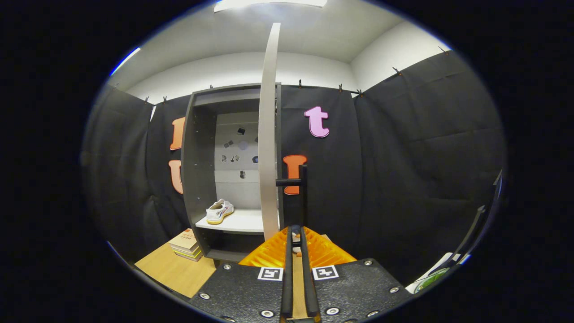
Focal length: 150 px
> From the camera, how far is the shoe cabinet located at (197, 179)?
53.4 centimeters
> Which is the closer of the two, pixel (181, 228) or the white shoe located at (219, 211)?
The white shoe located at (219, 211)
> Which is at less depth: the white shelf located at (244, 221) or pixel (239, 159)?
The white shelf located at (244, 221)
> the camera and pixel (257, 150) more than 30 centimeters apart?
Yes
